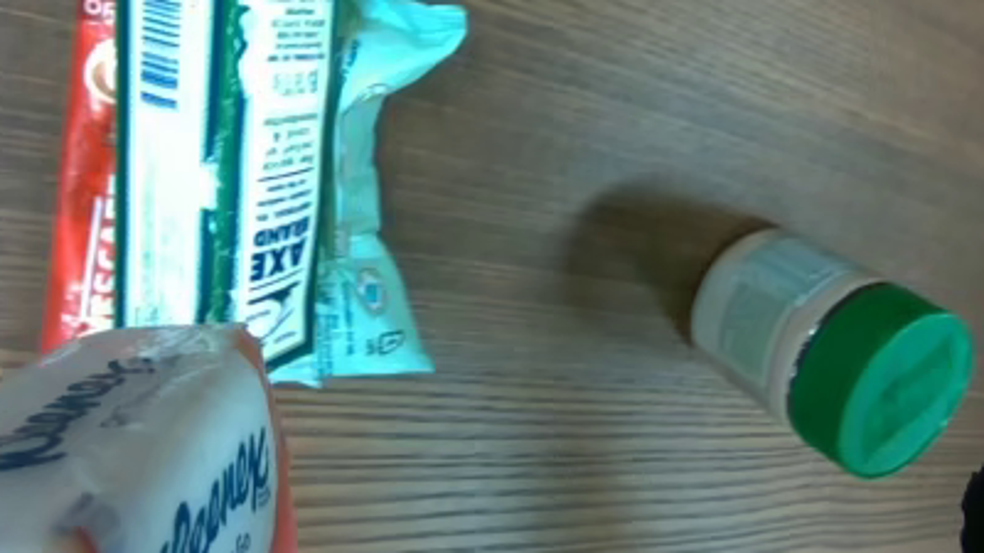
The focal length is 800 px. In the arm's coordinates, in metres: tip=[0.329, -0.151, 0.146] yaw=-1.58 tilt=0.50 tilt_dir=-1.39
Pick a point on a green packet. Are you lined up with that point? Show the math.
Green packet: pixel (227, 3)
Spot straight below the gripper: (329, 220)
Gap right in the image ≈ -0.017 m
Gap up in the image ≈ 0.050 m
Image right, in the arm's axes = (cos(yaw), sin(yaw)) = (cos(-1.58), sin(-1.58)) = (-0.009, -1.000)
Image up, in the arm's axes = (-sin(yaw), cos(yaw)) = (1.000, -0.009)
Move = gap right × image right + gap up × image up = -0.017 × (-0.009, -1.000) + 0.050 × (1.000, -0.009) = (0.050, 0.017) m
Target = tip + move = (0.329, -0.151) + (0.050, 0.017) = (0.379, -0.134) m
Distance to move = √(0.050² + 0.017²) = 0.053 m
Lined up (within 0.02 m)? 0.053 ≥ 0.02, so no
